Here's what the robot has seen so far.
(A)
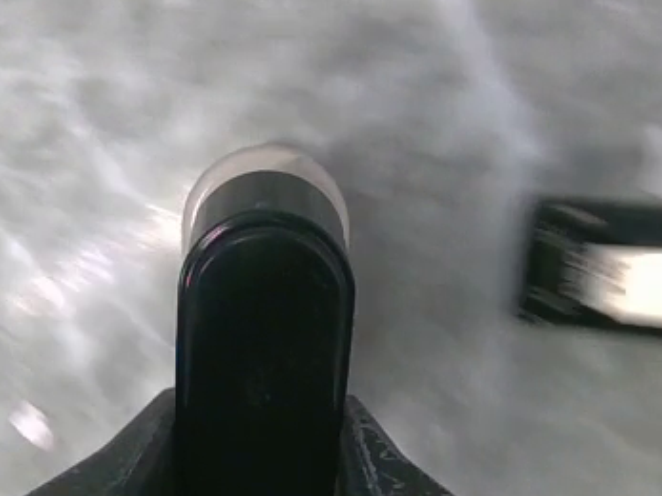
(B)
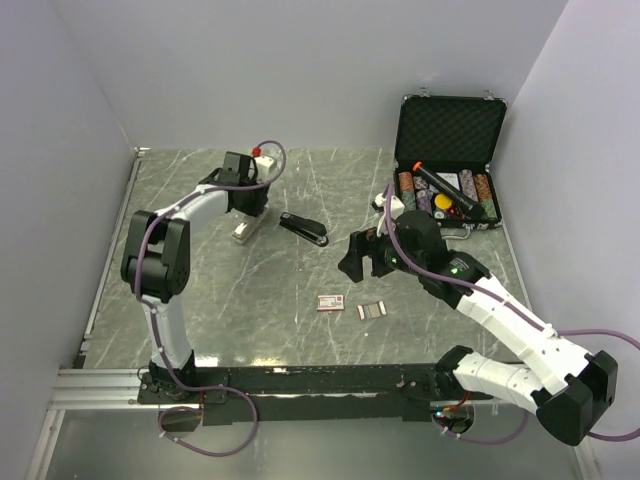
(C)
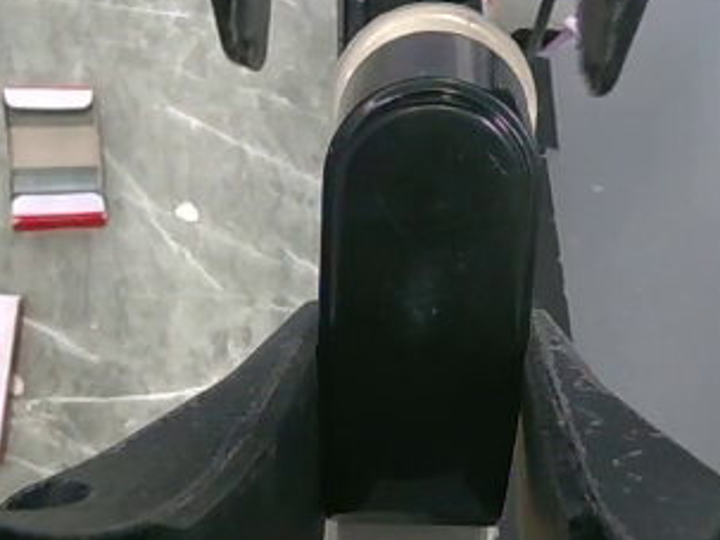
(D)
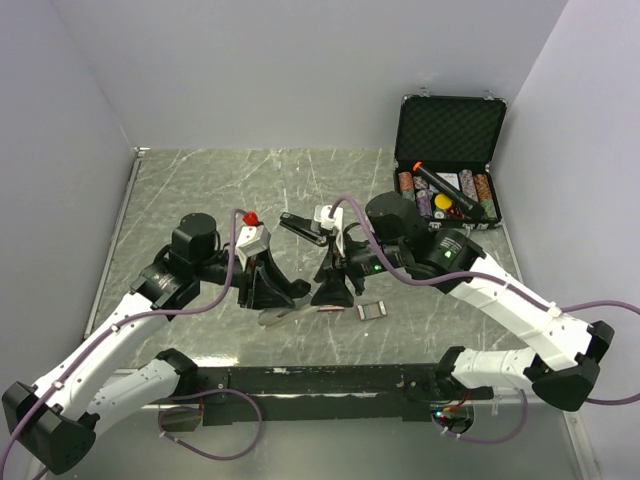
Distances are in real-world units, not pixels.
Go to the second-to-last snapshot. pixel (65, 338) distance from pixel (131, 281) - 4 centimetres
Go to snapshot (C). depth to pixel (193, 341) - 42 centimetres
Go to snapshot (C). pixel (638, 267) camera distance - 50 centimetres
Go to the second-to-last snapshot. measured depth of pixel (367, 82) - 13 centimetres
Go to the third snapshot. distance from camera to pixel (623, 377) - 47 centimetres
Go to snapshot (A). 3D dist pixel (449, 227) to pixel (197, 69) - 7 centimetres
